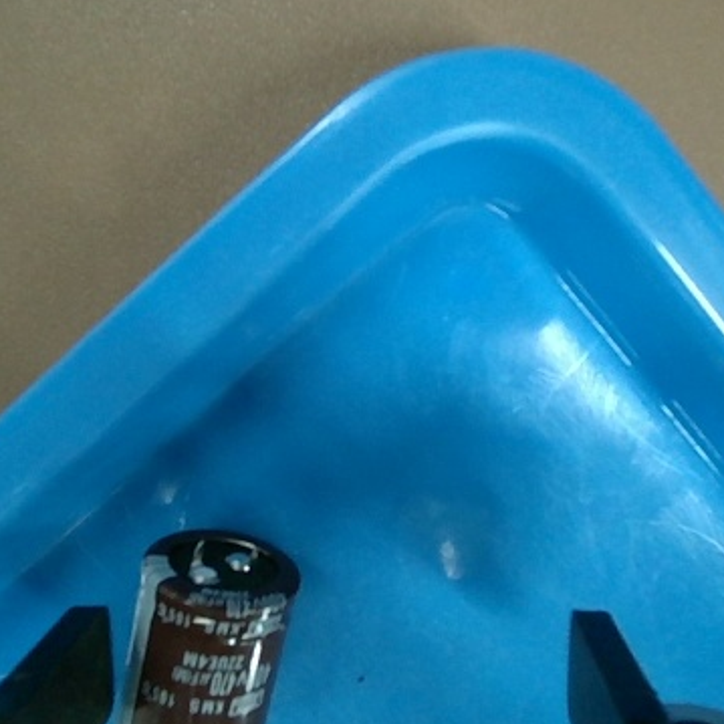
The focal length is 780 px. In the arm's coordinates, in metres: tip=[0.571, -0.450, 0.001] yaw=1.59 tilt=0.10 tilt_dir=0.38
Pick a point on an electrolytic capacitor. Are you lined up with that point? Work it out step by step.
Electrolytic capacitor: at (204, 672)
Spot straight below the gripper: (341, 639)
Error right in the picture: about -0.024 m
Error up in the picture: about 0.010 m (as if seen from straight overhead; perspective puts the point's pixel below the landing spot)
Picture right, in the arm's axes = (cos(yaw), sin(yaw)) = (cos(1.59), sin(1.59)) = (-0.019, 1.000)
Picture up, in the arm's axes = (-sin(yaw), cos(yaw)) = (-1.000, -0.019)
Move = error right * picture right + error up * picture up = -0.024 * (-0.019, 1.000) + 0.010 * (-1.000, -0.019) = (-0.010, -0.024) m
Target = tip + move = (0.571, -0.450) + (-0.010, -0.024) = (0.561, -0.474) m
Length of the move = sqrt((-0.010)^2 + (-0.024)^2) = 0.026 m
Lined up (within 0.02 m)? 0.026 >= 0.02, so no
